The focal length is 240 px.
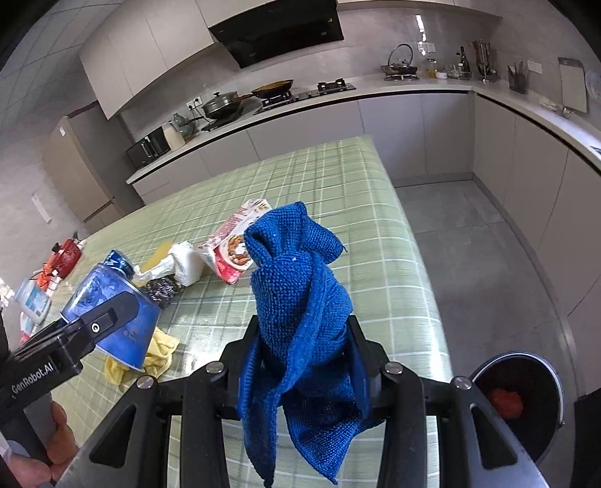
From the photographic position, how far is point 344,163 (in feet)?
1.383

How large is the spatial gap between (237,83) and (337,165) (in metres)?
1.916

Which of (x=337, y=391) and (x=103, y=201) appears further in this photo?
(x=103, y=201)

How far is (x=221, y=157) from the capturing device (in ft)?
5.491

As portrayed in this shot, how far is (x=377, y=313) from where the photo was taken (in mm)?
199

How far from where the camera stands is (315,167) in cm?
44.1

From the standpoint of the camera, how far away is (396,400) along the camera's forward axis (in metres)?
0.057

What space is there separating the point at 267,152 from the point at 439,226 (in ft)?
4.211

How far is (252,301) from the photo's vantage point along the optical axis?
25.4 centimetres

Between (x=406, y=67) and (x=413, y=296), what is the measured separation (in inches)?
73.78

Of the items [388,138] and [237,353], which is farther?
[388,138]

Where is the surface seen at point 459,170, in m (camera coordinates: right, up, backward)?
(1.251, 0.609, -1.536)

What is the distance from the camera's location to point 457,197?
4.915 feet

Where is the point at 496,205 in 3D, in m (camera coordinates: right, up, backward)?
(1.389, 0.307, -1.275)

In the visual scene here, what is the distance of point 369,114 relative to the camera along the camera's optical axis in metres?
1.377

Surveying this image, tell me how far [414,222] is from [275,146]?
1085mm

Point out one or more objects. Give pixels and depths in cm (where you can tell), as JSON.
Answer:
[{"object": "round black bin", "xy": [533, 439]}, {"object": "blue knit rag", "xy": [299, 303], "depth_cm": 9.3}]

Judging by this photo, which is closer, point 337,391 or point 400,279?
point 337,391
